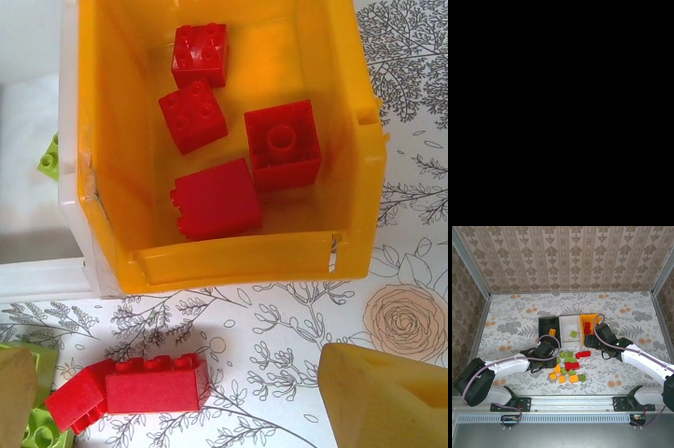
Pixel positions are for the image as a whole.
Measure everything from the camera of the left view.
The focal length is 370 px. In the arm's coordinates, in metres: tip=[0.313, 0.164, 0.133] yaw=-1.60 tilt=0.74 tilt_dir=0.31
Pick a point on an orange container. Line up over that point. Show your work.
Orange container: at (245, 261)
Spot straight below the gripper: (235, 336)
Offset right in the image ~ 0.011 m
Offset up in the image ~ 0.036 m
Image right, in the arm's axes = (cos(yaw), sin(yaw)) = (cos(-1.60), sin(-1.60)) = (-0.029, -1.000)
Image up, in the arm's axes = (-sin(yaw), cos(yaw)) = (1.000, -0.029)
Move = offset right * image right + offset up * image up = 0.011 * (-0.029, -1.000) + 0.036 * (1.000, -0.029) = (0.036, -0.012) m
Goal = tip + move = (0.313, 0.164) + (0.036, -0.012) = (0.349, 0.152) m
Length of the move = sqrt(0.036**2 + (-0.012)**2) = 0.038 m
Already lined up (within 0.02 m)? 0.038 >= 0.02, so no
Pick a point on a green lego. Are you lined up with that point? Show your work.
Green lego: at (49, 156)
Spot straight below the gripper: (235, 336)
Offset right in the image ~ -0.110 m
Offset up in the image ~ 0.112 m
Image right, in the arm's axes = (cos(yaw), sin(yaw)) = (cos(-1.60), sin(-1.60)) = (-0.029, -1.000)
Image up, in the arm's axes = (-sin(yaw), cos(yaw)) = (1.000, -0.029)
Move = offset right * image right + offset up * image up = -0.110 * (-0.029, -1.000) + 0.112 * (1.000, -0.029) = (0.115, 0.107) m
Goal = tip + move = (0.313, 0.164) + (0.115, 0.107) = (0.428, 0.271) m
Length of the move = sqrt(0.115**2 + 0.107**2) = 0.157 m
Lined up (within 0.02 m)? 0.157 >= 0.02, so no
